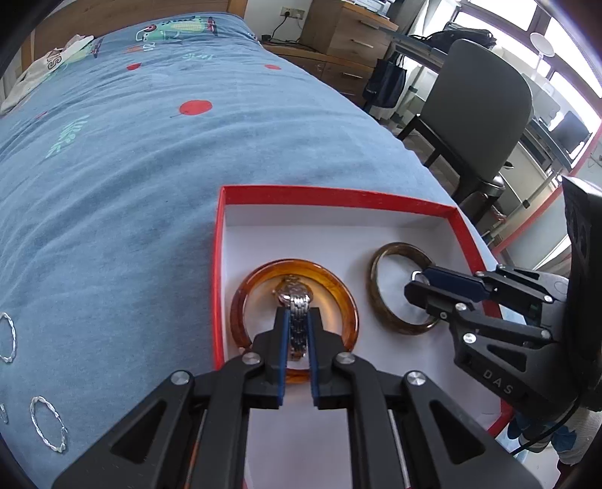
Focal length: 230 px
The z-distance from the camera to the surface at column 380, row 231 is 18.1 centimetres.
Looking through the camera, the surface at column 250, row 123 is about 22.2 centimetres away.
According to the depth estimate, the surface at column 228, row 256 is 14.1 centimetres from the camera.
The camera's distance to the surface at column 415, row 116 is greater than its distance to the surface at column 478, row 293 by 63.4 centimetres.
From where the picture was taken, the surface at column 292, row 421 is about 10.2 centimetres away.
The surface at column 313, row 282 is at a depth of 14.3 centimetres.
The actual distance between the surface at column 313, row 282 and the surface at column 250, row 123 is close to 18.9 centimetres.
